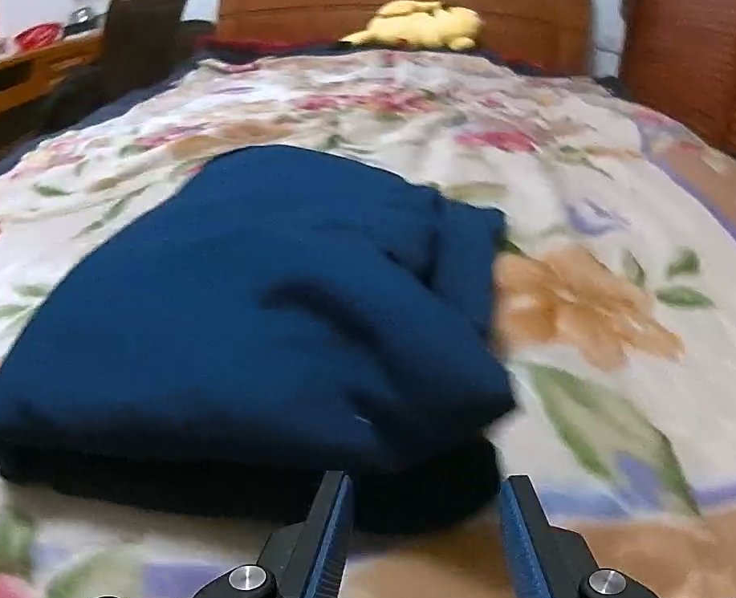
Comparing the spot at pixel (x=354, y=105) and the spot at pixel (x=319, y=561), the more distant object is the spot at pixel (x=354, y=105).
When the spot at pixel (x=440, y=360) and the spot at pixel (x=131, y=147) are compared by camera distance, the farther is the spot at pixel (x=131, y=147).
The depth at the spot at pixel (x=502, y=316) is 306 millimeters.
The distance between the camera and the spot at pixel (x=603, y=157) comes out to 640 millimeters.
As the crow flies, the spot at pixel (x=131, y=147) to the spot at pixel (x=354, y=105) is 420 millimeters.
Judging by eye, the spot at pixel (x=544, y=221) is 436 millimeters from the camera.
